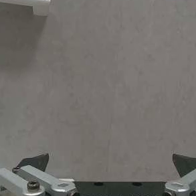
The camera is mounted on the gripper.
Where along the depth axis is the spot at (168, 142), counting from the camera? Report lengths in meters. Depth: 0.640 m.
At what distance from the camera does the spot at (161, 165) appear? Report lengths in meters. 0.646 m.
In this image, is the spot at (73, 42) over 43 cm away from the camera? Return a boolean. true
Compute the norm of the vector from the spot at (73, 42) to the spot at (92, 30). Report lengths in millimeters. Just about 50 mm.
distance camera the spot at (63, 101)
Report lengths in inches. Roughly 22.5 in from the viewpoint.
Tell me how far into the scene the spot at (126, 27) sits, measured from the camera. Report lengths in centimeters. About 57.5 cm from the camera.
